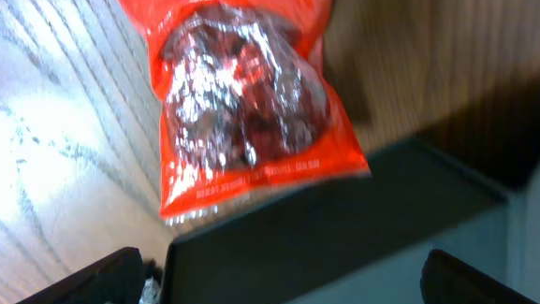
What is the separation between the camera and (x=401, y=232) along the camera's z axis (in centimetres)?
14.2

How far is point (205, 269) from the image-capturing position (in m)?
0.172

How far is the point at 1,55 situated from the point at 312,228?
0.175 m

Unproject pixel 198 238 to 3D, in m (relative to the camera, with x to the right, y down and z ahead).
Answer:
(-0.046, 0.056, 0.197)

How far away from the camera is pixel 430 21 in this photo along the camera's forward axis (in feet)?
0.573

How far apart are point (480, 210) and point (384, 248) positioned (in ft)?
0.157

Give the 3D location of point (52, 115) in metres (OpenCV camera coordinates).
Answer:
(-0.114, -0.019, 0.162)

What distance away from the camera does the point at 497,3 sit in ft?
0.581

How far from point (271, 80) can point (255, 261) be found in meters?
0.095

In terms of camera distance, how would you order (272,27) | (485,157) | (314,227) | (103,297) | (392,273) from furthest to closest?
(392,273), (485,157), (314,227), (272,27), (103,297)

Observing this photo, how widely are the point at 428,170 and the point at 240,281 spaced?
12.0cm

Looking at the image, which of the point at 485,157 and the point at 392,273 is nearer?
the point at 485,157

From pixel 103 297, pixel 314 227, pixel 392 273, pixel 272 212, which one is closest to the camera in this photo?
pixel 103 297

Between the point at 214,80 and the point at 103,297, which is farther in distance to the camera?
the point at 214,80

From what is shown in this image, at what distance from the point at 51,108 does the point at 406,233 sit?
0.622ft

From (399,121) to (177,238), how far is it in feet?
0.552

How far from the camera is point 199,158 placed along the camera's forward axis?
145 mm

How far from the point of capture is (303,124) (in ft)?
0.475

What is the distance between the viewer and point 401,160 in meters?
0.186

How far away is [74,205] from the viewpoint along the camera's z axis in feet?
0.609

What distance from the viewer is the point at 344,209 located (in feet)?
0.555

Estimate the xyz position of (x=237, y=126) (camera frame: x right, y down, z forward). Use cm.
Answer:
(-1.5, -1.2, 14.2)

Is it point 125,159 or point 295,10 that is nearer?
point 295,10
